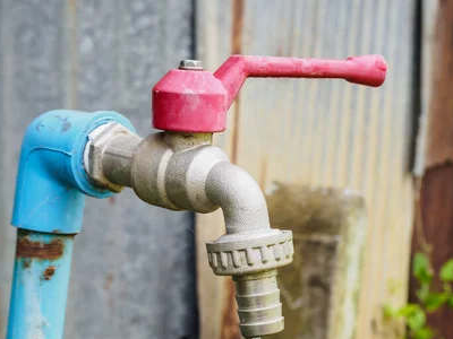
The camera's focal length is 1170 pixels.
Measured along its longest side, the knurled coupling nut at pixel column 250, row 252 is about 31 millimetres.
